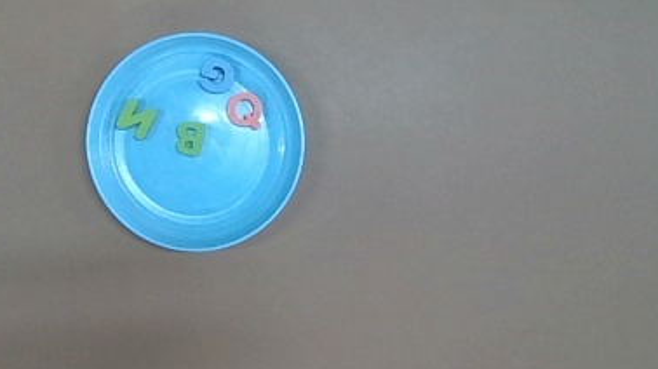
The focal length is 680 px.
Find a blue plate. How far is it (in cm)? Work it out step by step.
Location: (197, 120)
Opposite edges: (195, 33), (195, 251)
Size in pixels = 251 - 33 = 218 px
Actual size ≈ 19.9 cm
Depth = focal length · actual size / size in pixels = 680 · 19.9 / 218 = 62.1 cm
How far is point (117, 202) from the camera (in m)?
0.622
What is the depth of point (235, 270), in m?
0.645
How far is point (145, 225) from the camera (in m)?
0.626
